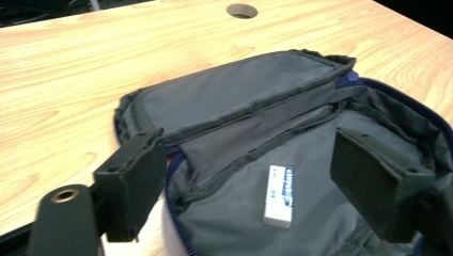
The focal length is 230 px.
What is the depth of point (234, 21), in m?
0.338
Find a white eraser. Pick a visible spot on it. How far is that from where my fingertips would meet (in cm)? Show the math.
Where the fingertips would meet: pixel (246, 143), depth: about 11.4 cm
White eraser: pixel (279, 195), depth: about 16.0 cm
Ahead = object depth - fingertip depth = 16.0 - 11.4 = 4.6 cm
Right of the fingertips: about 2.7 cm
Down from the fingertips: about 3.9 cm
Distance = sqrt(ahead^2 + right^2 + down^2) = sqrt(4.6^2 + 2.7^2 + 3.9^2) = 6.6 cm
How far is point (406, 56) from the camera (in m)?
0.318
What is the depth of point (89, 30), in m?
0.298
